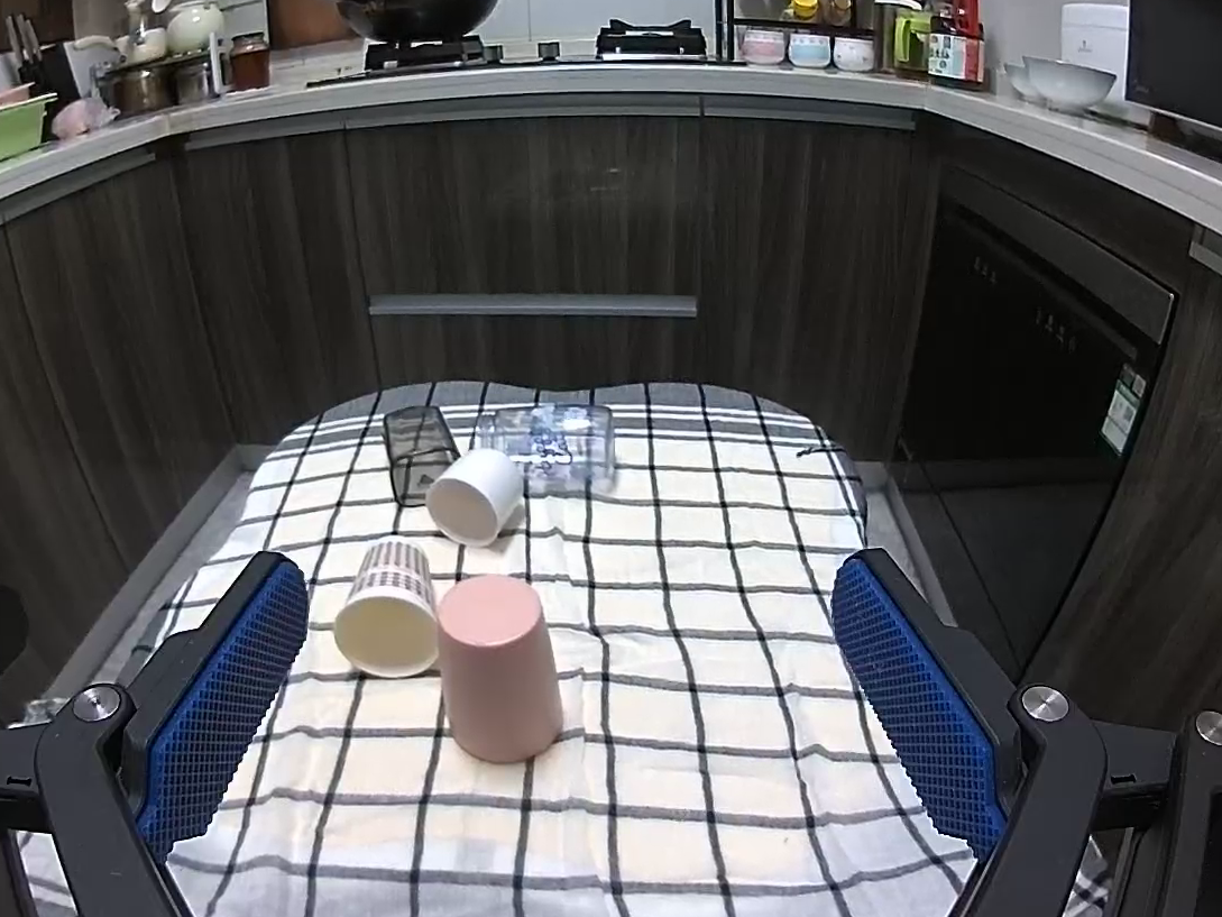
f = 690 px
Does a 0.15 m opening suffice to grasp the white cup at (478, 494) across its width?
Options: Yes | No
Yes
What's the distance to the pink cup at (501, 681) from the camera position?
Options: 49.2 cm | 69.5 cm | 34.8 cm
34.8 cm
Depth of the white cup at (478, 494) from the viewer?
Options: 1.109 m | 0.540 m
0.540 m
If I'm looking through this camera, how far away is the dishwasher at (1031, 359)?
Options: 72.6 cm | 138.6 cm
72.6 cm
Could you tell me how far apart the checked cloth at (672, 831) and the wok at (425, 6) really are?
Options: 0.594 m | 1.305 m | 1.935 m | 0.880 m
1.305 m
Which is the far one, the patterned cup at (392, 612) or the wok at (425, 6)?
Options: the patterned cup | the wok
the wok
